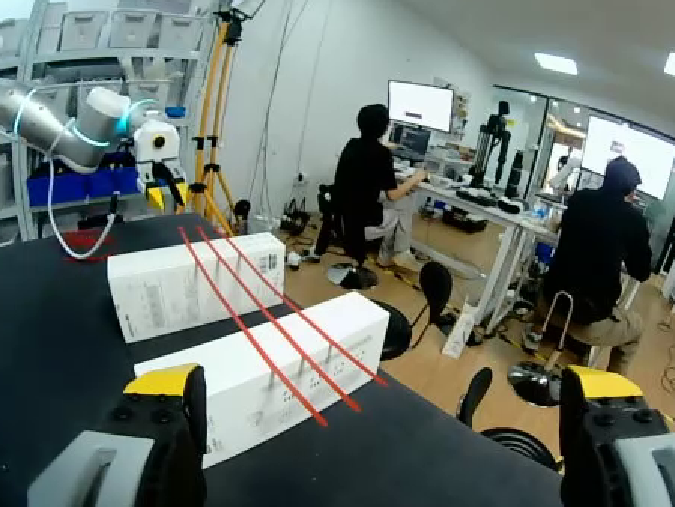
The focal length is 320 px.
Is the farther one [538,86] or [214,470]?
[538,86]

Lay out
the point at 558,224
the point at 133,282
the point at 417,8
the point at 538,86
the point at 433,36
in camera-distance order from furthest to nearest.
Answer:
the point at 538,86
the point at 433,36
the point at 417,8
the point at 558,224
the point at 133,282

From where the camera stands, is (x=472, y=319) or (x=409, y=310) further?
(x=409, y=310)

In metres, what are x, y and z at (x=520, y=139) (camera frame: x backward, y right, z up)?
(-4.840, 3.324, 2.098)

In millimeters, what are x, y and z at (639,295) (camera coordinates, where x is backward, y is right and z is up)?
(-2484, 3574, -597)

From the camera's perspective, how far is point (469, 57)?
407.2 cm

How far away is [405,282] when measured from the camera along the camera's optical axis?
229.9cm

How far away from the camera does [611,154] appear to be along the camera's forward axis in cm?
126.4

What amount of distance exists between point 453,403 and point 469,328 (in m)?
0.410

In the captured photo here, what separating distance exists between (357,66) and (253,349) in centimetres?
332.2

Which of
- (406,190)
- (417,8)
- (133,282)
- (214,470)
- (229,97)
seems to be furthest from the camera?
(417,8)

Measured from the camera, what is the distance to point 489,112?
204.32 inches

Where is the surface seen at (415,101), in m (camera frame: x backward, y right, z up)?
(-2.253, 0.594, 1.205)

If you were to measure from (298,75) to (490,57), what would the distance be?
3.491 meters

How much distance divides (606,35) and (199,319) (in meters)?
3.704

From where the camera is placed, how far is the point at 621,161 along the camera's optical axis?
94.8cm

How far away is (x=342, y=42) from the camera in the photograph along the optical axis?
2.647m

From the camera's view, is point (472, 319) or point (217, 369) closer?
point (217, 369)

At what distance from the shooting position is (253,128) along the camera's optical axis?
2502 millimetres

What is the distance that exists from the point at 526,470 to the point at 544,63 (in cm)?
498.9

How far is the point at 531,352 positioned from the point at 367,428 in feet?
5.785

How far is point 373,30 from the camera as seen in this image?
279.6 cm

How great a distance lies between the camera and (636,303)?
7.614 feet
